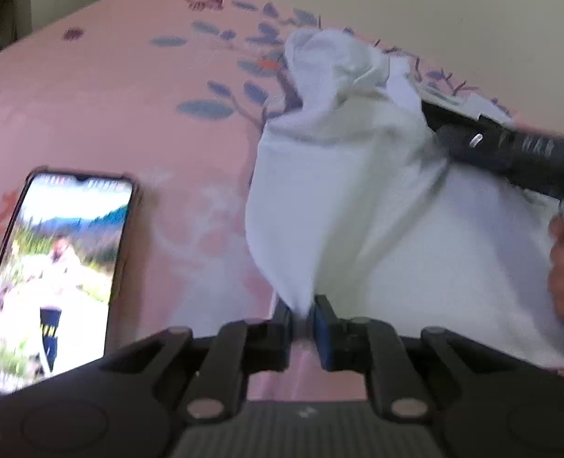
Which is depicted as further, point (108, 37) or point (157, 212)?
point (108, 37)

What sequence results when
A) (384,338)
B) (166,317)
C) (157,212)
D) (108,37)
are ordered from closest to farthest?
(384,338), (166,317), (157,212), (108,37)

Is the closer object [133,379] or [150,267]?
[133,379]

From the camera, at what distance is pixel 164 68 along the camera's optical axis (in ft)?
1.04

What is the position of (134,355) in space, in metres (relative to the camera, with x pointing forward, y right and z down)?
(0.081, -0.039, 0.033)

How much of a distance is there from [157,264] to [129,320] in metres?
0.04

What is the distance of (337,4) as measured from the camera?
0.41m

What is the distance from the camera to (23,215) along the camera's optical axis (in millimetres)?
163

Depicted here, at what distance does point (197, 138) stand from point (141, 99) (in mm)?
72

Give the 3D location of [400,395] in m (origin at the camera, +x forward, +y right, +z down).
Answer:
(0.062, 0.024, 0.034)

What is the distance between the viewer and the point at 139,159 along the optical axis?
0.24 m

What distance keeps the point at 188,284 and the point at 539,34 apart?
0.54 meters

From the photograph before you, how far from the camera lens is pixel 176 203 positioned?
228 mm

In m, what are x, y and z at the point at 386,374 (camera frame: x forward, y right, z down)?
(0.071, 0.023, 0.033)

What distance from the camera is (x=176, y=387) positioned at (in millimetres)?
73

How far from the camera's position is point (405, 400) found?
0.196 feet

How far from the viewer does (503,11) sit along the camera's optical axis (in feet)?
1.09

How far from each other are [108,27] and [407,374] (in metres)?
0.46

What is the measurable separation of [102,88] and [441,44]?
44.2cm

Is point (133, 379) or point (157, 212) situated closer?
point (133, 379)

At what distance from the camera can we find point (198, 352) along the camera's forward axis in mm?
88

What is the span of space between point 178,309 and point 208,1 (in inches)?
18.73

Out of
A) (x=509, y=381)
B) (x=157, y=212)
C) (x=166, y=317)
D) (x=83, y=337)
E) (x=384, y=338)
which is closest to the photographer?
(x=509, y=381)
